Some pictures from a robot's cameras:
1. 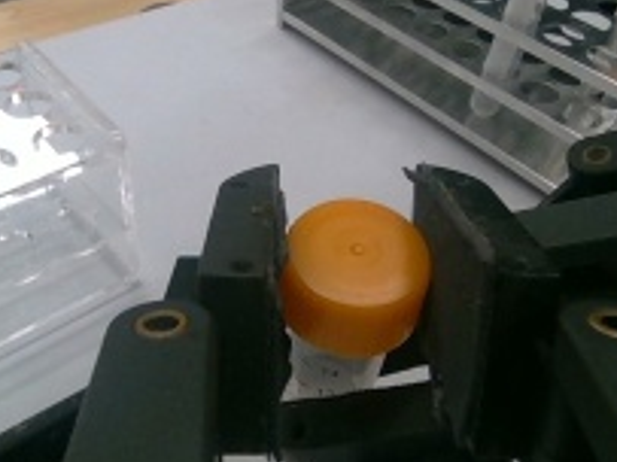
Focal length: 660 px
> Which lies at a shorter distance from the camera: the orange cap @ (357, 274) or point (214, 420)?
point (214, 420)
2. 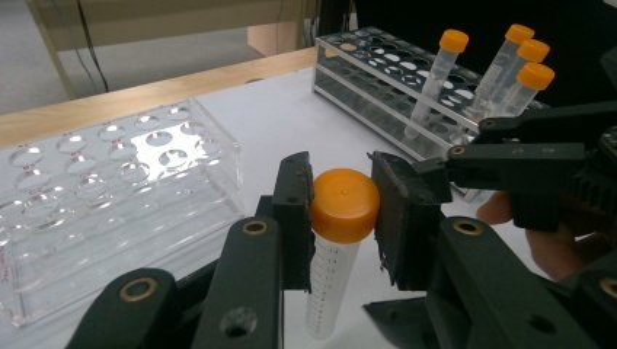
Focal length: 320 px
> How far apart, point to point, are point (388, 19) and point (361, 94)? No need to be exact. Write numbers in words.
one thousand seventy-two millimetres
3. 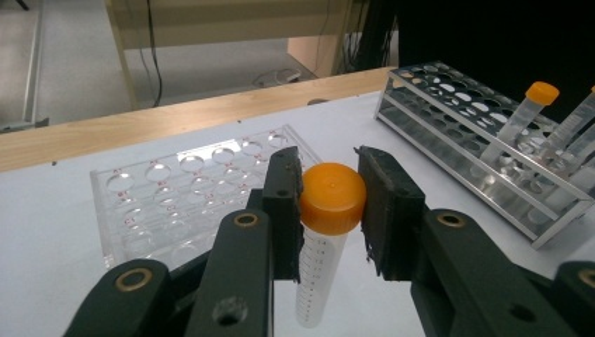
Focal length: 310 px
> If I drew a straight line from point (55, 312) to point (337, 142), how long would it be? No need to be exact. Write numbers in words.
three hundred seven millimetres
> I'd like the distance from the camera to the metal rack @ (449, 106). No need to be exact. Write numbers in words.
three hundred thirty-five millimetres
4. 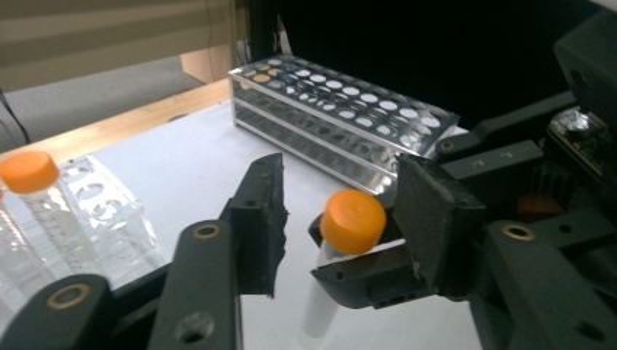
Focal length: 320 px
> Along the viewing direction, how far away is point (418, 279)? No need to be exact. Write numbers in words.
one hundred nine millimetres
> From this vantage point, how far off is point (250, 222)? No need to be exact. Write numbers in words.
seventy-six millimetres
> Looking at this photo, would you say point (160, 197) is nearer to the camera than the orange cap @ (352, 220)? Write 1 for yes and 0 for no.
0
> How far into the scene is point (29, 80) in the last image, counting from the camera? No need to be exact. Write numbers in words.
one thousand one hundred sixty-two millimetres
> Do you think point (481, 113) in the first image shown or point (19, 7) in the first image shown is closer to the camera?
point (481, 113) in the first image shown
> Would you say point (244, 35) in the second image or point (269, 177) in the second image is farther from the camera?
point (244, 35) in the second image
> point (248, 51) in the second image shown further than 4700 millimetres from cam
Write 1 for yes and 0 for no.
0
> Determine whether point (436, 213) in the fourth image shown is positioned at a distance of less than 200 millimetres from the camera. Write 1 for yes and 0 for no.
1
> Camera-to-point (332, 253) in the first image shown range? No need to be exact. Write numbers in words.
ninety-three millimetres
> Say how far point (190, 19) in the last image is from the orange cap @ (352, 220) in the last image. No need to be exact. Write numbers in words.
one thousand six hundred forty-four millimetres
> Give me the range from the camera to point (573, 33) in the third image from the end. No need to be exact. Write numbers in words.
six hundred three millimetres
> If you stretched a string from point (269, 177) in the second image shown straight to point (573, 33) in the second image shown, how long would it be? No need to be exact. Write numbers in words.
six hundred eighty-three millimetres
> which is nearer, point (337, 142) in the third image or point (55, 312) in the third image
point (55, 312) in the third image
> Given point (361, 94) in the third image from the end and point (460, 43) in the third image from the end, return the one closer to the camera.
point (460, 43) in the third image from the end
